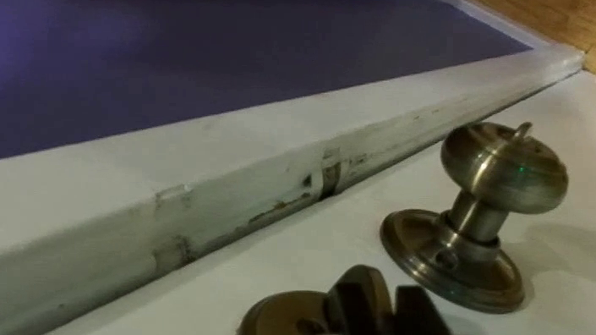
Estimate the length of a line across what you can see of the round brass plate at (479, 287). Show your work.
True size ≈ 6.6 cm
Edges: (383, 223), (522, 303)
Size in the image = √((522 - 383)² + (303 - 223)²) = 160 px
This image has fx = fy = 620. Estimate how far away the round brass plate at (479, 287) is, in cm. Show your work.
Distance = focal length × true size / size in the image = 620 × 6.6 / 160 = 25.6 cm
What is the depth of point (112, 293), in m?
0.187
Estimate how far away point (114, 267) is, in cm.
18.5
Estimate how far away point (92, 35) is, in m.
0.347
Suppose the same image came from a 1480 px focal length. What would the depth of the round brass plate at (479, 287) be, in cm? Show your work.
Distance = focal length × true size / size in the image = 1480 × 6.6 / 160 = 61.0 cm
